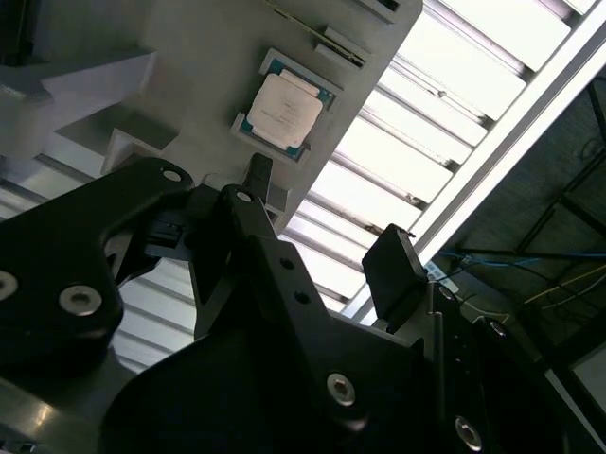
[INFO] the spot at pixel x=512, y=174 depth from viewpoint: 117.1 centimeters
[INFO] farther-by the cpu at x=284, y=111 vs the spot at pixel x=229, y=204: 15.1 centimeters
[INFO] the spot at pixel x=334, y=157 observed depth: 29.5 centimeters
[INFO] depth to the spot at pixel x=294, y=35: 24.7 centimeters
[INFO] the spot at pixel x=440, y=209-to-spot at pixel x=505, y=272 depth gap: 100.7 centimeters
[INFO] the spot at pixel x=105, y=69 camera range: 19.8 centimeters
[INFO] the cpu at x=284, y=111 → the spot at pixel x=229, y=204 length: 16.8 centimeters
